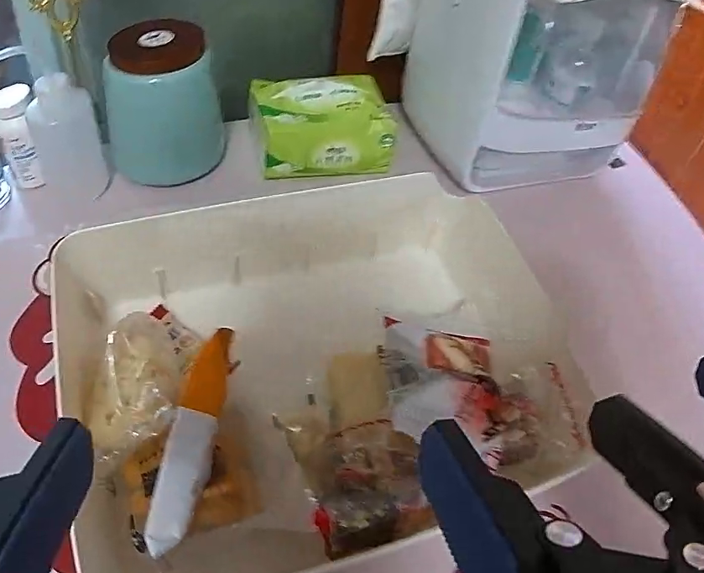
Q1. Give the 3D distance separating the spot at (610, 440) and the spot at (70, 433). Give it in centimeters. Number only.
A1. 13.4

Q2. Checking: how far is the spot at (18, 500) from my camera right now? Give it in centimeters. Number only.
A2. 6.9

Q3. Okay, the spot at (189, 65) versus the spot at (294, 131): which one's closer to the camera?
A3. spot at (189, 65)

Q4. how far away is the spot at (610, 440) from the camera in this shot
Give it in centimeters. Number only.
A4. 12.4

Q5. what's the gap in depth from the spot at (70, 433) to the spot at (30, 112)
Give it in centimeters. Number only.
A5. 25.4

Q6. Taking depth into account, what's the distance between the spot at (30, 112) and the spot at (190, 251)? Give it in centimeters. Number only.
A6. 18.8

